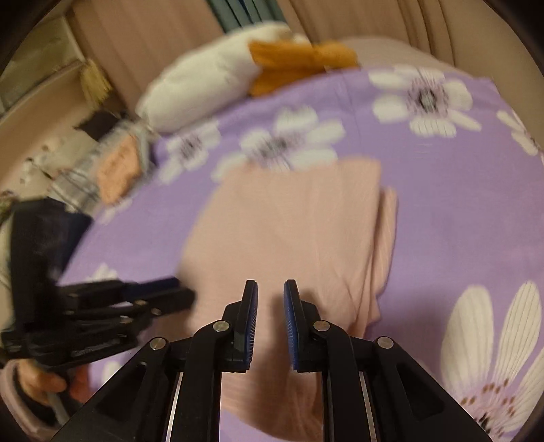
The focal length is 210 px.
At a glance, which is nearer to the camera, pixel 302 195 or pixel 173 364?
pixel 173 364

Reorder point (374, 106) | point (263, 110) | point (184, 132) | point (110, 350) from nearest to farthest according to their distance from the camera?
point (110, 350) < point (374, 106) < point (263, 110) < point (184, 132)

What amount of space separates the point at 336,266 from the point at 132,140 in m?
0.732

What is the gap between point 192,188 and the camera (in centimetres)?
38.9

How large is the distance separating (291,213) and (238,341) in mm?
141

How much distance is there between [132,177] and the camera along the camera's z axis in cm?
55.0

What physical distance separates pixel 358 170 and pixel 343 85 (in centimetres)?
28.5

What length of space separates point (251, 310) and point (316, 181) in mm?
149

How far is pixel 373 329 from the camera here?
134mm

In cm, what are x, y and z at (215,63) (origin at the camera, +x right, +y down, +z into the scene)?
(-13.2, -39.9, 36.0)

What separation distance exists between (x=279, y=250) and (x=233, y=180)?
0.120 metres

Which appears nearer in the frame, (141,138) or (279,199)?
(279,199)

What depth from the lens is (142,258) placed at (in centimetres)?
31.3

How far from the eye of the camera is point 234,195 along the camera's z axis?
23.3 cm

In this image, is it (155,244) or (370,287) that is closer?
(370,287)

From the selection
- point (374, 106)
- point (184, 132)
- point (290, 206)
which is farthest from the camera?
point (184, 132)

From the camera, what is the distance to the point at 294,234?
0.182 m

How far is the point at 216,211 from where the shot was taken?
0.752 feet

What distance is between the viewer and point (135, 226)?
0.408 meters

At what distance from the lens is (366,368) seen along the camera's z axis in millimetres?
63

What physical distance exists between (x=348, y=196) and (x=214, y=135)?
16.99 inches

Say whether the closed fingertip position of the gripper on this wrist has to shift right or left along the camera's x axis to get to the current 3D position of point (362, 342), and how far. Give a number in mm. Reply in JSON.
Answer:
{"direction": "right", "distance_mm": 36}

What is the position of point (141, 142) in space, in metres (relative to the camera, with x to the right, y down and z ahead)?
(-0.434, -0.306, 0.557)

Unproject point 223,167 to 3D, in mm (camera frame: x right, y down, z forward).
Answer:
(-93, -130, 390)

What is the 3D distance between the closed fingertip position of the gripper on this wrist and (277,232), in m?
0.072

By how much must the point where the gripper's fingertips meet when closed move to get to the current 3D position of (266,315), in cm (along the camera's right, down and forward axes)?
(-0.5, 2.4, 1.7)

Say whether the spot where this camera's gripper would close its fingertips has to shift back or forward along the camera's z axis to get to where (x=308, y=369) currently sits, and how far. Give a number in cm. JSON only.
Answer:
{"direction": "back", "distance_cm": 6.5}
